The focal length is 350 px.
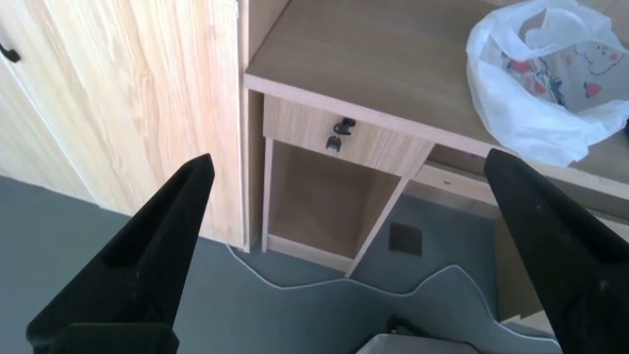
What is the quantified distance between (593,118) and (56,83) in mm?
915

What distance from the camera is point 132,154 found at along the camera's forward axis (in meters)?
0.78

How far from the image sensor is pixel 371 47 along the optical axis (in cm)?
63.2

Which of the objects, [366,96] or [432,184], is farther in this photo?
[432,184]

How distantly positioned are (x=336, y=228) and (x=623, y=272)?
1.00 m

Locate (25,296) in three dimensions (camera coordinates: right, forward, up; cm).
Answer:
(-80.6, 95.1, -33.2)

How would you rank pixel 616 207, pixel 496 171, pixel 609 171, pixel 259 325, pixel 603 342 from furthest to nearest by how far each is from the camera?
pixel 259 325
pixel 616 207
pixel 609 171
pixel 496 171
pixel 603 342

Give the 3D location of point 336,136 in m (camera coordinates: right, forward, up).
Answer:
(0.038, 0.602, 0.069)

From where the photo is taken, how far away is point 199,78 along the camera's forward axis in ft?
1.84

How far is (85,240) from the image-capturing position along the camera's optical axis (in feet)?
3.51

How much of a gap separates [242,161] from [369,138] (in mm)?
269

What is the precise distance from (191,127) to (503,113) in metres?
0.54

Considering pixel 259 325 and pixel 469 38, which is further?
pixel 259 325

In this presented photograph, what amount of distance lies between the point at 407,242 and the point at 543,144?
2.500 ft

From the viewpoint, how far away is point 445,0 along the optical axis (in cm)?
79.1

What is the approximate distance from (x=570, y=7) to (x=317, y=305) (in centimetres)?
93.2

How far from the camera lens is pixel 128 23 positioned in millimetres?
513

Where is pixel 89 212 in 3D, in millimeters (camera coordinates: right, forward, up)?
(-741, 1130, -117)

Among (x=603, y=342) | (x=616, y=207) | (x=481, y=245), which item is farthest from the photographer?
(x=481, y=245)

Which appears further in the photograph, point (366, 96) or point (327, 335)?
point (327, 335)

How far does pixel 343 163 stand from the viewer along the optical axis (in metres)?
1.21

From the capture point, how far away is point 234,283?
1057mm

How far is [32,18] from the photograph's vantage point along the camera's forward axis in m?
0.55
